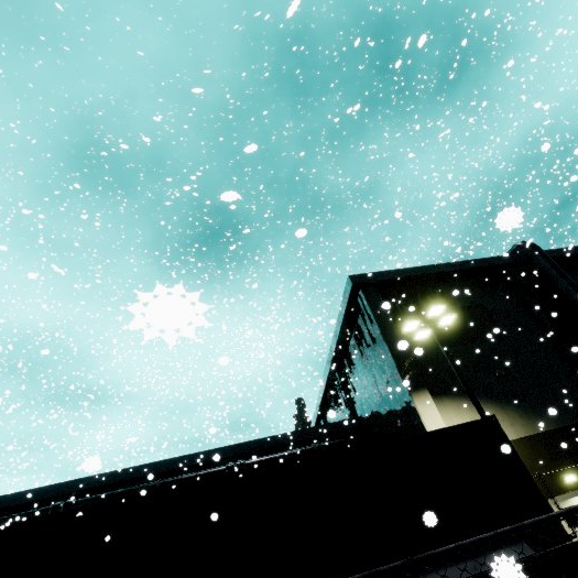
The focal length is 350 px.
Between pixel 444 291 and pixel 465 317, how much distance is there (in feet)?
7.04

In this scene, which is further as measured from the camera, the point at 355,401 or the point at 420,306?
the point at 355,401

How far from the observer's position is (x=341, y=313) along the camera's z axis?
76.3 ft

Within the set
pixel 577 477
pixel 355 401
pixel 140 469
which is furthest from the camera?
pixel 355 401

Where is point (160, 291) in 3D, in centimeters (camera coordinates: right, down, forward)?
(-30, 1, 84)

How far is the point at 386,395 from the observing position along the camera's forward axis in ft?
67.3

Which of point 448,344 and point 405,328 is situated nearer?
point 405,328

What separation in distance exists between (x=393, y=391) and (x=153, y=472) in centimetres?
1605

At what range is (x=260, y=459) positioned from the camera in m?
22.7

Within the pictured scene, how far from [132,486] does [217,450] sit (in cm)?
551

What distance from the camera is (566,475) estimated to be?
48.4ft

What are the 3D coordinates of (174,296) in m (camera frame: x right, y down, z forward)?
(-0.27, 0.02, 0.84)

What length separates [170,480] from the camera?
21.7 m

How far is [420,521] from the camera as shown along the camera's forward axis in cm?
680

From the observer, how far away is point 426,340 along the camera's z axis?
1941cm

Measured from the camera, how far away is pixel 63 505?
2065cm

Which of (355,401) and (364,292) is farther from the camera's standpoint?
(355,401)

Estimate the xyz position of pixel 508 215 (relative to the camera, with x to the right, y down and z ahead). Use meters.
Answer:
(1.20, -0.40, 1.89)

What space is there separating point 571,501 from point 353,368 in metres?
13.8

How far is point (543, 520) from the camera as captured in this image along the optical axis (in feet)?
7.52

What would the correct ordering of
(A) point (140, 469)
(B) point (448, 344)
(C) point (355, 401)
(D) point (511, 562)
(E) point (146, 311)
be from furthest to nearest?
1. (C) point (355, 401)
2. (A) point (140, 469)
3. (B) point (448, 344)
4. (D) point (511, 562)
5. (E) point (146, 311)

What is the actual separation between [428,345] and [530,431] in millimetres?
6047

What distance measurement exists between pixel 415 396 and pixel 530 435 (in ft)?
18.4
